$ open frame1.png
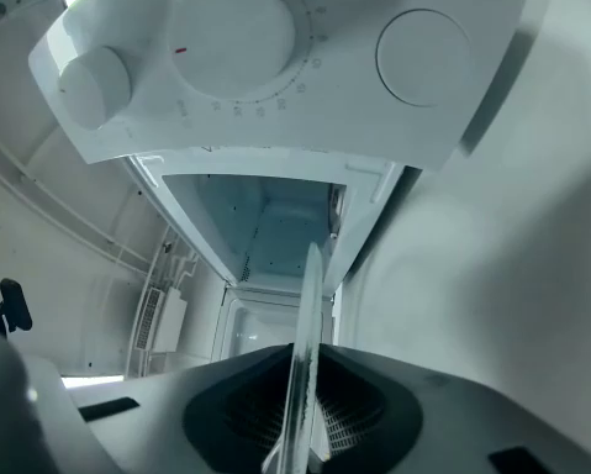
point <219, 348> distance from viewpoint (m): 0.32
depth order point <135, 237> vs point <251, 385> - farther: point <135, 237>
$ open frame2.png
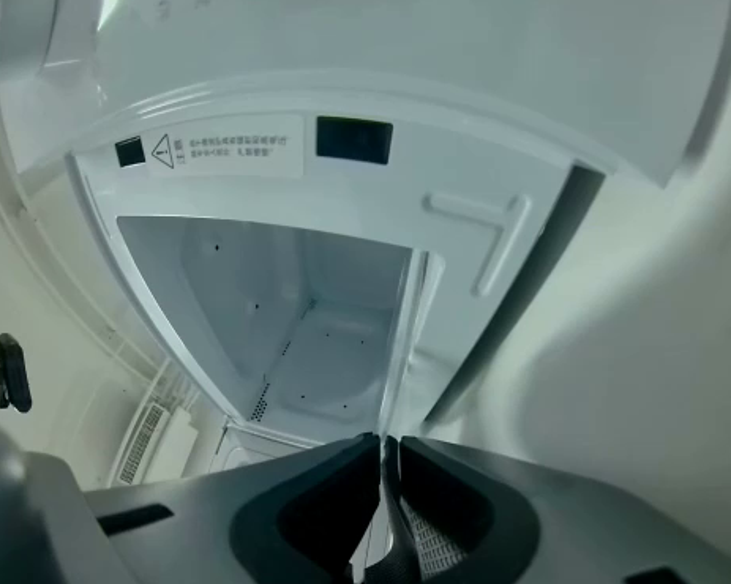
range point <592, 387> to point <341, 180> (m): 0.11
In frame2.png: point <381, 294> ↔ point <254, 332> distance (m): 0.23
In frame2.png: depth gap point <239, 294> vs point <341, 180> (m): 0.20
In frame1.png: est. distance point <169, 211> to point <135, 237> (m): 3.00
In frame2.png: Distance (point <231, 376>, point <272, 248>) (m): 0.18
